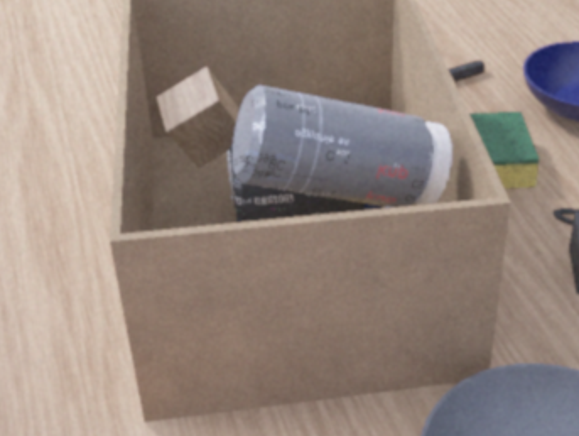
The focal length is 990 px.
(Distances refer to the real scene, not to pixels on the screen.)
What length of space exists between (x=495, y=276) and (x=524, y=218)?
0.234m

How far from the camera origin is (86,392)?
763 mm

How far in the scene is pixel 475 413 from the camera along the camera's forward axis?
70.2cm

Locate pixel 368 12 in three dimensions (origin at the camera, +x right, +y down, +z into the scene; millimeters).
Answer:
(78, -201, 967)

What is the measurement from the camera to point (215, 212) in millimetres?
928

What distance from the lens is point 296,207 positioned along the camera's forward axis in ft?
2.546

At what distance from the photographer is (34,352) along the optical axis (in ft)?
2.624

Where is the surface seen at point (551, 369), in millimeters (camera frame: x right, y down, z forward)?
(190, 110, 708)

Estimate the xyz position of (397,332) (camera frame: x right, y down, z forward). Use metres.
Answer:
(0.078, 0.082, 0.711)

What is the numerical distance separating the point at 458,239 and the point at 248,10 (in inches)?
15.39

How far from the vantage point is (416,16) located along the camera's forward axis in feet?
2.843

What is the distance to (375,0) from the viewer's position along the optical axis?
0.960m

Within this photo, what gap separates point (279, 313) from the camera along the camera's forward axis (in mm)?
687

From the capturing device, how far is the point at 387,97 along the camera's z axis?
1.028m
